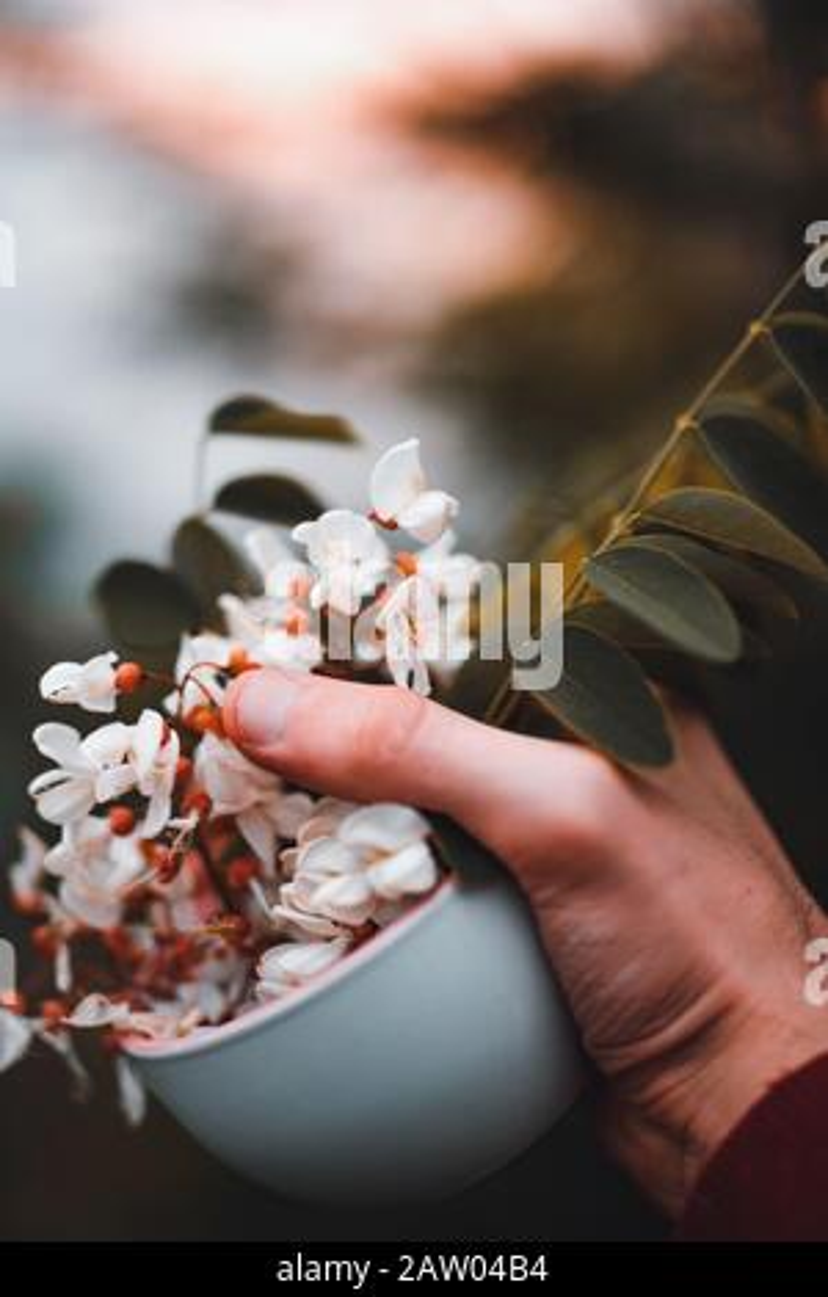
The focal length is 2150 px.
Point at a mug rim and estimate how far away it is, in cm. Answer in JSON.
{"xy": [299, 994], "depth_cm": 43.4}
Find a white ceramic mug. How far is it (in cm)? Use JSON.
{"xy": [390, 1061], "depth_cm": 43.5}
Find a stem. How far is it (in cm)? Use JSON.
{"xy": [652, 473], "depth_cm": 46.2}
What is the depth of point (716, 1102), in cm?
47.2
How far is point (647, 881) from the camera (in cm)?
44.4
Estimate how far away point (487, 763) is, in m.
0.43
